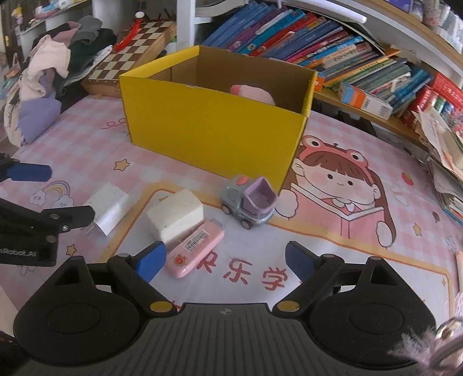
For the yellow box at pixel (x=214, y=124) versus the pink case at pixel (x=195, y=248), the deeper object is the yellow box.
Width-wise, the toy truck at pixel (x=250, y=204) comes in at six centimetres.
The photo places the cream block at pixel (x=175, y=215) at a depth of twenty centimetres.
